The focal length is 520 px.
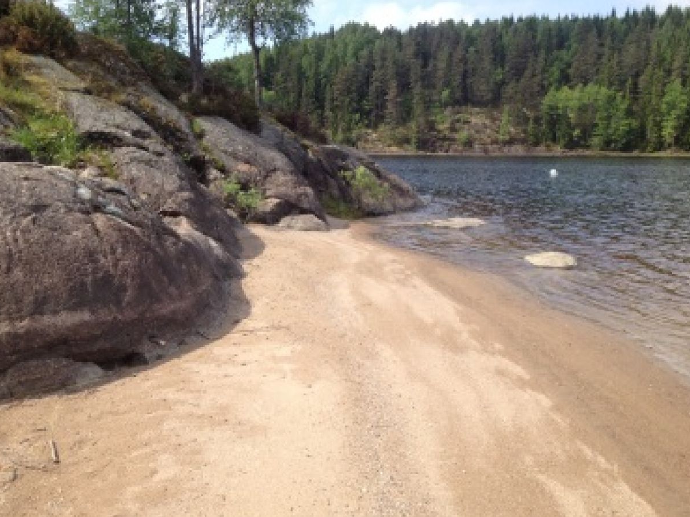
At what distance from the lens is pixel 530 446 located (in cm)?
620

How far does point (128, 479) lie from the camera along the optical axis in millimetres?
4887

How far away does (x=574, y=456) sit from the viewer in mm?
6106

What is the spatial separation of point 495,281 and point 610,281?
131 inches

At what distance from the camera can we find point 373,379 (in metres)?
7.38

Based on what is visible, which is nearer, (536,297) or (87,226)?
(87,226)

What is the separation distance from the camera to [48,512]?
4.43 metres

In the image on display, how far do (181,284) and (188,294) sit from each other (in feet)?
0.64

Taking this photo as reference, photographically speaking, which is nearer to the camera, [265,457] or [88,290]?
[265,457]

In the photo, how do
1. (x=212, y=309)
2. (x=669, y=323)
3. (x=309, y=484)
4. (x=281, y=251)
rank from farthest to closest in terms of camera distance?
(x=281, y=251) > (x=669, y=323) > (x=212, y=309) > (x=309, y=484)

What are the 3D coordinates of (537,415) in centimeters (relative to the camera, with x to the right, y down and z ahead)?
(256, 208, 693)

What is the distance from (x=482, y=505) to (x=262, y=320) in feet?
16.1

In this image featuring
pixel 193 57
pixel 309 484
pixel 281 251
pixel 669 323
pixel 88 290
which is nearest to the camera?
pixel 309 484

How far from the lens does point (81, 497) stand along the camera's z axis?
4618 mm

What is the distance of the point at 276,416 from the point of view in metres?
6.16

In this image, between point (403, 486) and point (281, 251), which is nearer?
point (403, 486)

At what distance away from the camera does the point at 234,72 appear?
34.6m

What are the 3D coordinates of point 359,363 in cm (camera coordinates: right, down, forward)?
(22, 159, 783)

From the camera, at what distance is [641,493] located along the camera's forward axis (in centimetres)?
564

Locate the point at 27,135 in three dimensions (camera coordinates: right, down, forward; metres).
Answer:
(-7.07, -2.75, 11.37)

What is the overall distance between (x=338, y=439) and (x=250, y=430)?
1010 millimetres

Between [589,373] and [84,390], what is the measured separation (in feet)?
24.7

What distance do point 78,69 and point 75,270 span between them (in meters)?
13.4
